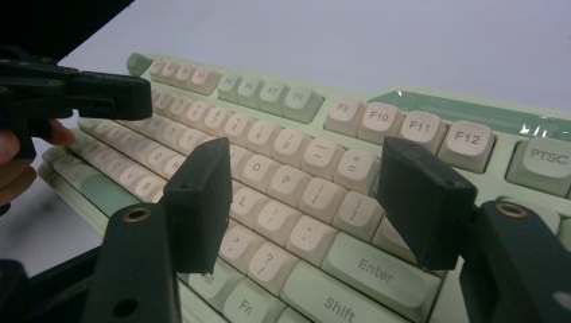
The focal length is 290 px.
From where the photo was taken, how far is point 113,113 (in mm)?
174

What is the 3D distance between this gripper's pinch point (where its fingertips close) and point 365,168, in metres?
0.033

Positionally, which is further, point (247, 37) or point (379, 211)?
point (247, 37)

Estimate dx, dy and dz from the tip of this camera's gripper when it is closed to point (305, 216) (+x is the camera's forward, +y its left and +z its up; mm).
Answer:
(21, 0, -16)

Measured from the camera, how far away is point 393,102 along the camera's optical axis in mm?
148

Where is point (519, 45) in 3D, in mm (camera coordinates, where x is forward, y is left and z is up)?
(176, -142, 71)

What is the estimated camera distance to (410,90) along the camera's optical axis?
0.485 ft

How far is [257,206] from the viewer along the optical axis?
144 mm

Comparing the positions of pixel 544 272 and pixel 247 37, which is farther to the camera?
pixel 247 37

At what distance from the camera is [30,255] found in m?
0.212

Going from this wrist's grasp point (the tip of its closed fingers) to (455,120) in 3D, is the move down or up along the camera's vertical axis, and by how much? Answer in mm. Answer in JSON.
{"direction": "up", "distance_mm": 27}

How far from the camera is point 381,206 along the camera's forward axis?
0.123 meters

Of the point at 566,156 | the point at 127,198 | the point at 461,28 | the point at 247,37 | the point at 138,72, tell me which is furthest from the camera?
the point at 247,37

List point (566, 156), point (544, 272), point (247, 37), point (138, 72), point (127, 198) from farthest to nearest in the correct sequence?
point (247, 37)
point (138, 72)
point (127, 198)
point (566, 156)
point (544, 272)

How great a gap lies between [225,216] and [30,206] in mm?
244

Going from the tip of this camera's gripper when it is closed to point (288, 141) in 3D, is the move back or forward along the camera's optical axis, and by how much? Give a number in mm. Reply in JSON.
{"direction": "forward", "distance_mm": 40}

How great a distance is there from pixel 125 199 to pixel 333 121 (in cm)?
13.3

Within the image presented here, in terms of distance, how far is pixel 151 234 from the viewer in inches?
2.48

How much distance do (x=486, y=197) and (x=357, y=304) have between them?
64 millimetres

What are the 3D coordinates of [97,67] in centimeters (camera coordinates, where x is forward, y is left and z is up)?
(35.2, 22.7, 11.5)

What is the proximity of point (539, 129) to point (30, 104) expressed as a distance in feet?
0.772

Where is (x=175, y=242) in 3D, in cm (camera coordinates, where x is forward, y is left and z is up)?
(7.4, 2.8, -2.1)

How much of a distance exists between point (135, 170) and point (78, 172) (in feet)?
0.172

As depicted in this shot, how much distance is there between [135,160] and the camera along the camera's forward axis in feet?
0.647

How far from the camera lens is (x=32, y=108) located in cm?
15.1

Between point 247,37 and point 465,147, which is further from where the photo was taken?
point 247,37

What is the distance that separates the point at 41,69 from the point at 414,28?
24.7 cm
